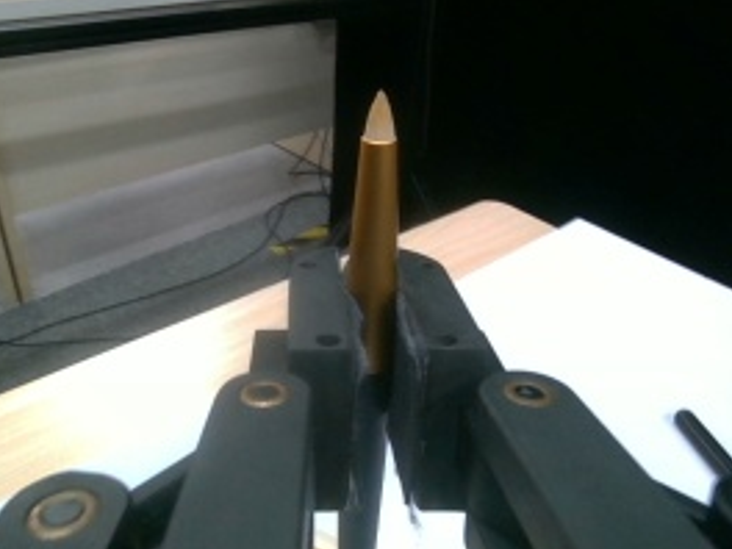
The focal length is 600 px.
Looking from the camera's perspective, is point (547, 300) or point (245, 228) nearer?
point (547, 300)

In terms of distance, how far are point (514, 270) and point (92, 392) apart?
35.4 centimetres

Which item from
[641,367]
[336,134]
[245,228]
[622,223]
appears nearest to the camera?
[641,367]

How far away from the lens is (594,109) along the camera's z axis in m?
1.172

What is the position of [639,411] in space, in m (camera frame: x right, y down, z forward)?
(0.176, 0.089, 0.411)

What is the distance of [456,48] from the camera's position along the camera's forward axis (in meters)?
1.379

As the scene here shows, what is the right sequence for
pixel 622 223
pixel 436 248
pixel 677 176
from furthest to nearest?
pixel 622 223 → pixel 677 176 → pixel 436 248

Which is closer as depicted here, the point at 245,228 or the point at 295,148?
the point at 245,228

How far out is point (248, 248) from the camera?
1.802 meters

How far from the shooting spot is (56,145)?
4.247 ft

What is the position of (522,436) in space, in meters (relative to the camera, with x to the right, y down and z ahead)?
(0.016, 0.017, 0.065)

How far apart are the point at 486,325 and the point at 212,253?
55.04 inches

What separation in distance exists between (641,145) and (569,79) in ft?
0.622

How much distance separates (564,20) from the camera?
115.9cm

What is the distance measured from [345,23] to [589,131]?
0.543 meters

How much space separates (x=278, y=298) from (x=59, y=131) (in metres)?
1.062

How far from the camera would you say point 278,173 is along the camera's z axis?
209.4cm

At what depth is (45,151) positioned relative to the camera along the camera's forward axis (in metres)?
1.282

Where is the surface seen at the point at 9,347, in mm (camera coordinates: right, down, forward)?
(-827, 172, 1321)

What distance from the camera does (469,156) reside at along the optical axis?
57.41 inches

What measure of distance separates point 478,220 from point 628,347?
229mm

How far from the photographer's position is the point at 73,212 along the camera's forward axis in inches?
61.04

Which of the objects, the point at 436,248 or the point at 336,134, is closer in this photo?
the point at 436,248
